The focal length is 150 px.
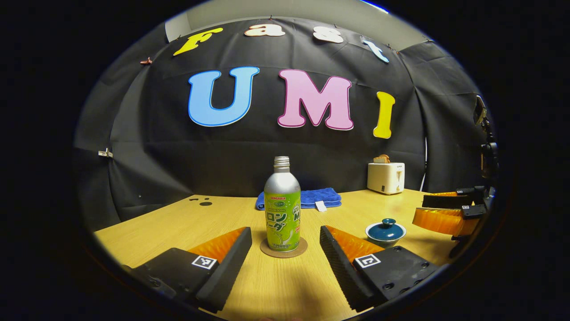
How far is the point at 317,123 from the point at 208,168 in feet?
1.67

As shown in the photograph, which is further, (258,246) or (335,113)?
(335,113)

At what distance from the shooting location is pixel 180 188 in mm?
546

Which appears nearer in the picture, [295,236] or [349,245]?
[349,245]

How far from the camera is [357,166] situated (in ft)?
2.11

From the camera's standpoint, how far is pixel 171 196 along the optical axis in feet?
1.70

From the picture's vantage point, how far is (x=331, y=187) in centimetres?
64.3

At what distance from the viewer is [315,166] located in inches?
23.96

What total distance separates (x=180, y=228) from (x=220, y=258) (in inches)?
12.50

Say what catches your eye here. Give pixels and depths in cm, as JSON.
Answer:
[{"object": "round brown coaster", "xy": [284, 254], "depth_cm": 21.4}, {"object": "teacup", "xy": [386, 232], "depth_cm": 16.9}]

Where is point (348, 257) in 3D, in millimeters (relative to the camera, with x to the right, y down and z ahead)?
(47, 77, 74)

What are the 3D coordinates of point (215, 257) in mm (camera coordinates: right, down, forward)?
(-50, 78, 73)

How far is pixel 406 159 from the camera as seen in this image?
0.66 metres

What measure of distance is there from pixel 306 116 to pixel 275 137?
15.9 centimetres

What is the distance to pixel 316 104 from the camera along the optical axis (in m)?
0.54

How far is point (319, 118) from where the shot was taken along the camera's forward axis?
1.818 feet

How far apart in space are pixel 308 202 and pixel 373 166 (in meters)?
0.42

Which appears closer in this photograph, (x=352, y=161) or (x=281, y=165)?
(x=281, y=165)
